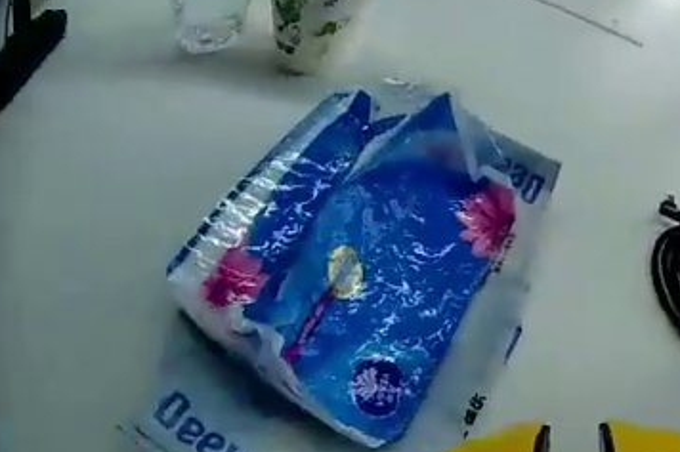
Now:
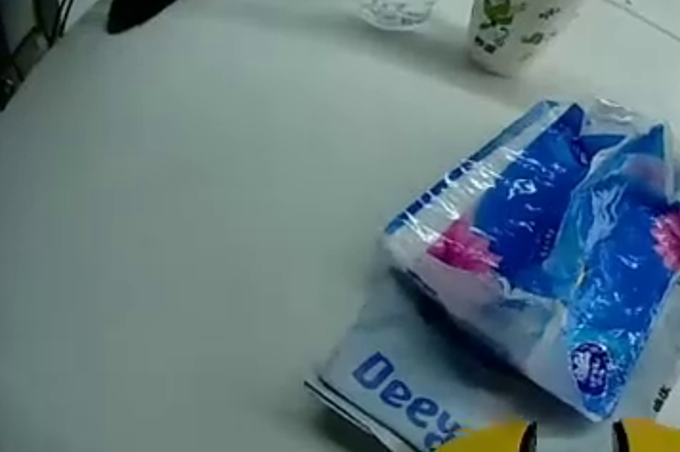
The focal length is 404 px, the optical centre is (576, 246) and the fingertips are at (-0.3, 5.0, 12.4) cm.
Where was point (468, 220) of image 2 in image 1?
[244, 242]
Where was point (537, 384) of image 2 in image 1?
[308, 411]
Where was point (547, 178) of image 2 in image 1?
[326, 179]
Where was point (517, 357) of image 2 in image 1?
[279, 387]
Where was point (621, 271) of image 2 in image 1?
[417, 268]
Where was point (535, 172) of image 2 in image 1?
[315, 175]
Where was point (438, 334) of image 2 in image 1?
[226, 367]
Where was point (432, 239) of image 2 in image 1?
[209, 269]
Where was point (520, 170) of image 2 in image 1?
[297, 177]
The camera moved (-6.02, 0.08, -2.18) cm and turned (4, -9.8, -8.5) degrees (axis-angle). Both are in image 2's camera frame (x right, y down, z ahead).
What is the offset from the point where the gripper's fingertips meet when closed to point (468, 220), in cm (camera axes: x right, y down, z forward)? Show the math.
Match in image 1: (244, 242)
Lens distortion: too large to triangulate
Estimated depth ≈ 15.1 cm
Right of the camera = (x − centre x) × depth ÷ focal length = (468 − 576) × 15.1 ÷ 404 = -4.0 cm
Down from the camera = (y − centre y) × depth ÷ focal length = (220 − 246) × 15.1 ÷ 404 = -1.0 cm
From the fingertips = (right, down, depth) − fingertips = (-4.0, -1.0, 15.1) − (-0.3, 5.0, 12.4) = (-3.7, -6.0, 2.7) cm
If I closed now, would that point be between the fingertips? no
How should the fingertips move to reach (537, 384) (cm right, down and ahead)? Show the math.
Match in image 1: (308, 411)
Lens distortion: too large to triangulate
Estimated depth ≈ 13.0 cm
Right of the camera ≈ -1.3 cm
Down from the camera ≈ 4.6 cm
From the fingertips = (right, down, depth) − fingertips = (-1.3, 4.6, 13.0) − (-0.3, 5.0, 12.4) = (-1.0, -0.4, 0.6) cm
If I closed now, would that point be between the fingertips? maybe
